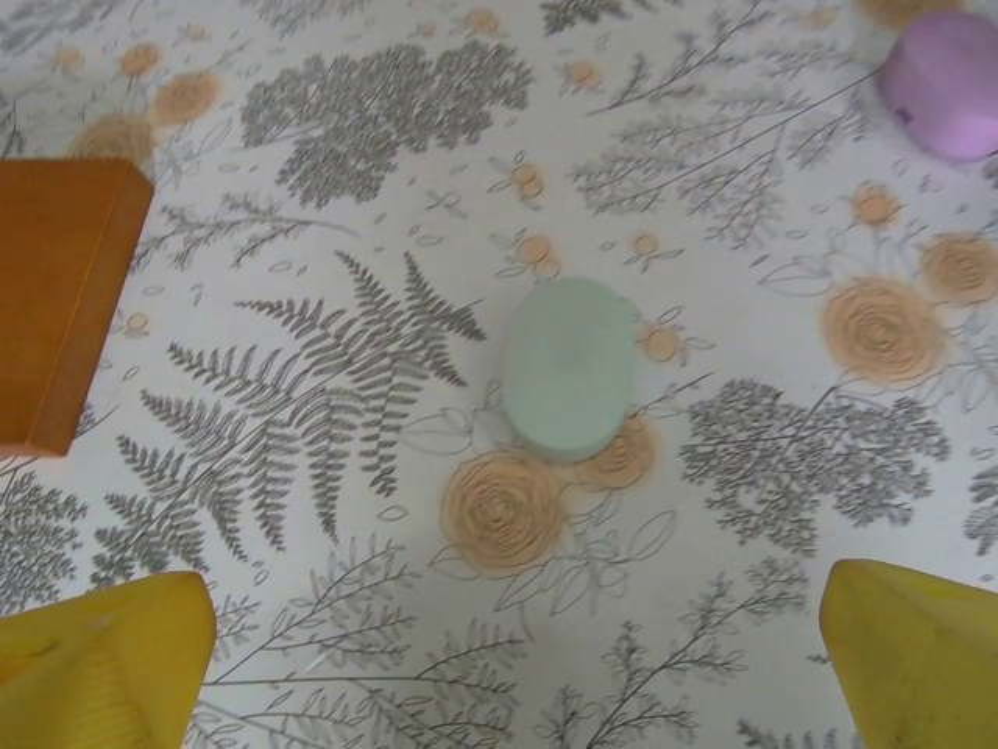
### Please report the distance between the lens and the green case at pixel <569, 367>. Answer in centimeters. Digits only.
18.9

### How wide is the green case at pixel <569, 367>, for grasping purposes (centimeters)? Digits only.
4.1

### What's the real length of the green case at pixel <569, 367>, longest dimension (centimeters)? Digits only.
6.0

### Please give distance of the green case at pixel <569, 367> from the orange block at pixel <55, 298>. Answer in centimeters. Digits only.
19.6

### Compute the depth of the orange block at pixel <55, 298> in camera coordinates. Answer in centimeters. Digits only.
22.7

